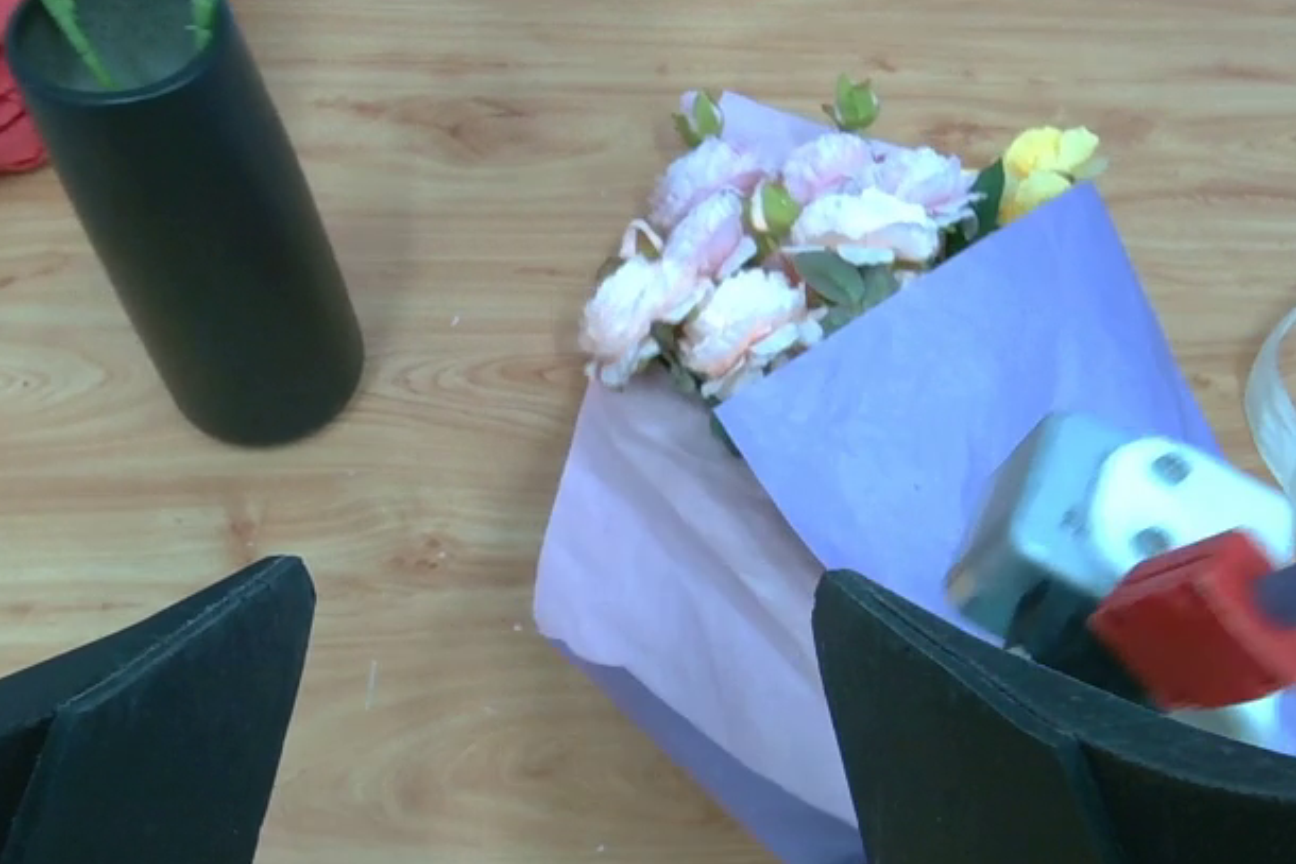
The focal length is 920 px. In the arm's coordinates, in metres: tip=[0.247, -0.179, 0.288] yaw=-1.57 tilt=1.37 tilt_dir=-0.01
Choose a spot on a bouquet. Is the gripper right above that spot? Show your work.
Bouquet: at (870, 300)
Spot straight below the gripper: (511, 821)
Error right in the picture ~ 0.159 m
Error up in the picture ~ 0.227 m
Picture right, in the arm's axes = (cos(yaw), sin(yaw)) = (cos(-1.57), sin(-1.57)) = (0.001, -1.000)
Picture up, in the arm's axes = (-sin(yaw), cos(yaw)) = (1.000, 0.001)
Move = error right * picture right + error up * picture up = 0.159 * (0.001, -1.000) + 0.227 * (1.000, 0.001) = (0.227, -0.159) m
Target = tip + move = (0.247, -0.179) + (0.227, -0.159) = (0.474, -0.338) m
Distance to move = sqrt(0.227**2 + (-0.159)**2) = 0.277 m
Lined up (within 0.02 m)? 0.277 >= 0.02, so no
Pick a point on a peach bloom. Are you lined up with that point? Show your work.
Peach bloom: at (712, 168)
Spot straight below the gripper: (511, 821)
Error right in the picture ~ 0.092 m
Error up in the picture ~ 0.321 m
Picture right, in the arm's axes = (cos(yaw), sin(yaw)) = (cos(-1.57), sin(-1.57)) = (0.001, -1.000)
Picture up, in the arm's axes = (-sin(yaw), cos(yaw)) = (1.000, 0.001)
Move = error right * picture right + error up * picture up = 0.092 * (0.001, -1.000) + 0.321 * (1.000, 0.001) = (0.321, -0.092) m
Target = tip + move = (0.247, -0.179) + (0.321, -0.092) = (0.568, -0.271) m
Distance to move = sqrt(0.321**2 + (-0.092)**2) = 0.334 m
Lined up (within 0.02 m)? 0.334 >= 0.02, so no
